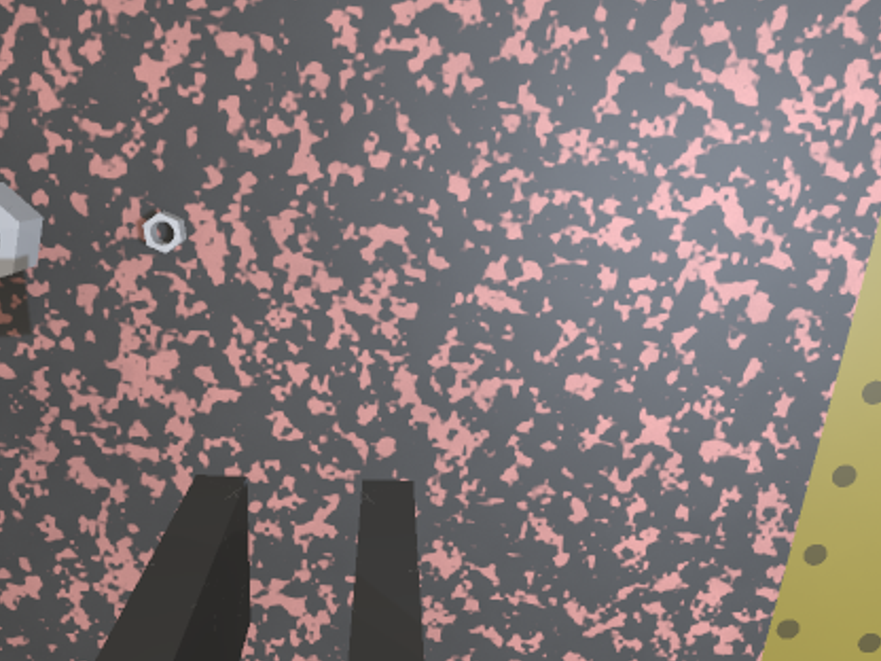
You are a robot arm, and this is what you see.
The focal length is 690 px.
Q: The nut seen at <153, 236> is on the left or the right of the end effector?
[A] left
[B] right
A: [A]
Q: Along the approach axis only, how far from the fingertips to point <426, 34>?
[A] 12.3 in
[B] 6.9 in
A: [B]
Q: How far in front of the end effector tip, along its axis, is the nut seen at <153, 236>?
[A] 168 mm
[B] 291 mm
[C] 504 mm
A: [A]
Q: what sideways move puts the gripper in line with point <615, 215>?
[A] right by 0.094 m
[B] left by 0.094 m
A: [A]
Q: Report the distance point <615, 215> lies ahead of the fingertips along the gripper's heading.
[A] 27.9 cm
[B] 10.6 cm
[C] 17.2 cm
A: [C]
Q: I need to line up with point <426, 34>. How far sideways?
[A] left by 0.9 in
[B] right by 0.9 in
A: [B]
